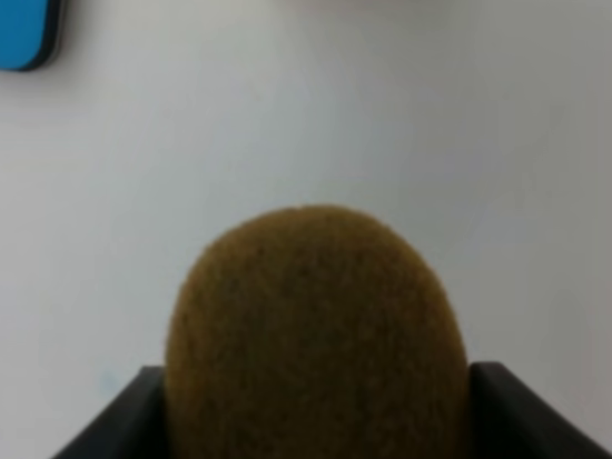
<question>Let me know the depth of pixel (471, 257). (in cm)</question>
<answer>22.0</answer>
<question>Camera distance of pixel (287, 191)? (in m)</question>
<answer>0.206</answer>
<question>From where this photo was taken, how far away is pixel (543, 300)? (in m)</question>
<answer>0.229</answer>
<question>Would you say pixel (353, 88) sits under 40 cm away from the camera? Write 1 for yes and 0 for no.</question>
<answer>1</answer>
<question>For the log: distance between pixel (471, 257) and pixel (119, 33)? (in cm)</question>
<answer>12.7</answer>
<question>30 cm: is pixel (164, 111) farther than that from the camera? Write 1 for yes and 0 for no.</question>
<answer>0</answer>
